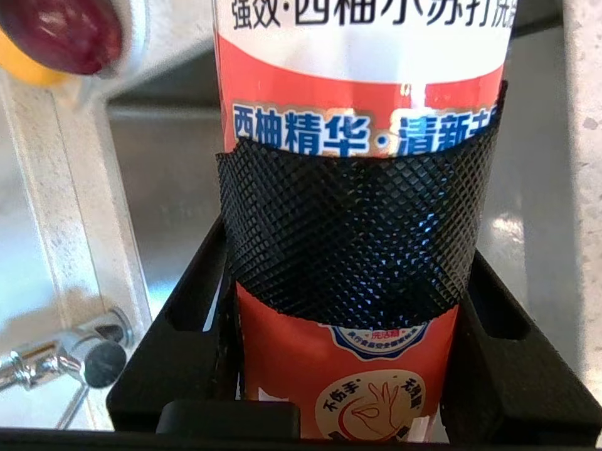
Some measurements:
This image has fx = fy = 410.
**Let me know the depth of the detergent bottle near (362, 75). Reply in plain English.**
Somewhere near 66 mm.

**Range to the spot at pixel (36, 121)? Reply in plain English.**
I'd say 445 mm.

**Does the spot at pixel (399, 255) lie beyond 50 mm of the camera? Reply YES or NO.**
YES

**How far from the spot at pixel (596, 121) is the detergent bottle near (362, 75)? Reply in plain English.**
approx 127 mm

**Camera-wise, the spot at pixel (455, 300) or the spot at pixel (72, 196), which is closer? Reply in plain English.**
It's the spot at pixel (455, 300).

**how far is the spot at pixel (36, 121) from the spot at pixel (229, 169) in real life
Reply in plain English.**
Straight line: 470 mm.

